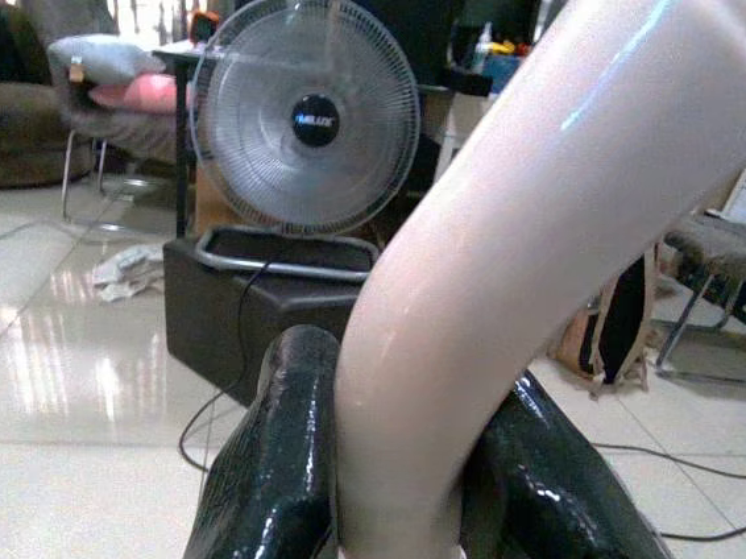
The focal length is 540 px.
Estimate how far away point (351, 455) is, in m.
0.071
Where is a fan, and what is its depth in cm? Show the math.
Pixel: (306, 108)
Endpoints: (191, 117), (418, 117)
Size in pixels = 418 - 191 = 227 px
True size ≈ 41.8 cm
Distance = focal length * true size / size in pixels = 540 * 41.8 / 227 = 99.4 cm
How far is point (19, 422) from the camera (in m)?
1.002
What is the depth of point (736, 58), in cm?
7.4
